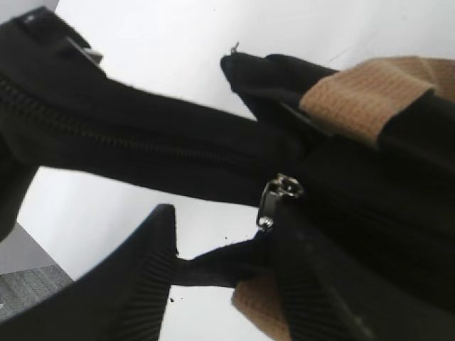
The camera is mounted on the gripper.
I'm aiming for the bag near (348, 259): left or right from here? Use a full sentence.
With respect to the fingers, the bag is located on the right.

